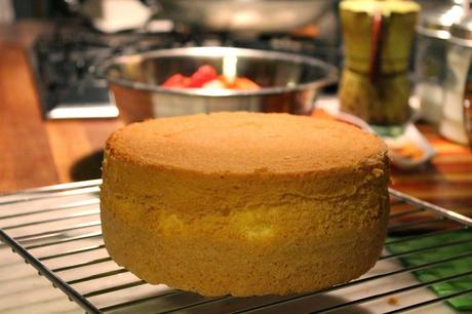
longer object the stainless steel bowl at pixel (251, 64) vs the round cake at pixel (244, 202): stainless steel bowl
the round cake at pixel (244, 202) observed depth (cm): 85.5
